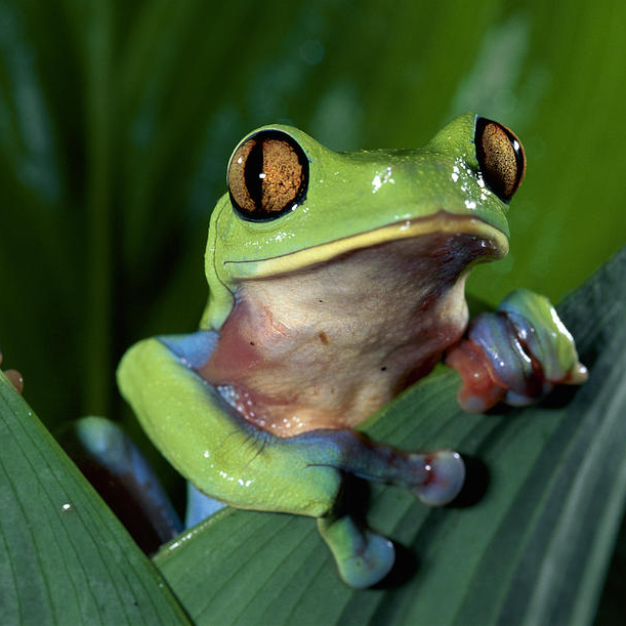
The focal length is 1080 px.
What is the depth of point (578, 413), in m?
0.074
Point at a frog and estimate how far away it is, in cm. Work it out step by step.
Pixel: (342, 326)
Opposite edges: (207, 494), (502, 125)
Apparent size = √((502 - 207)² + (494 - 125)²) = 472 px
Physical size ≈ 3.2 cm
Depth = focal length × physical size / apparent size = 1080 × 3.2 / 472 = 7.3 cm
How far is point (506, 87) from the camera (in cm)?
9.8
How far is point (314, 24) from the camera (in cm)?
10.4
